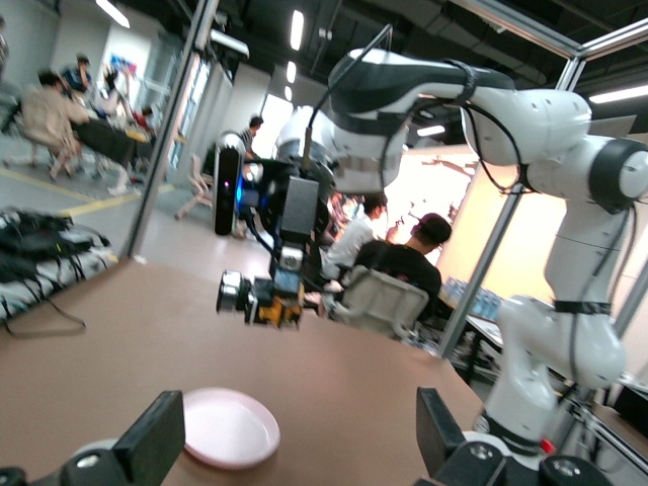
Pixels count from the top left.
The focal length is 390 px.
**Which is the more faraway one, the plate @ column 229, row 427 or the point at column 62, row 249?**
point at column 62, row 249

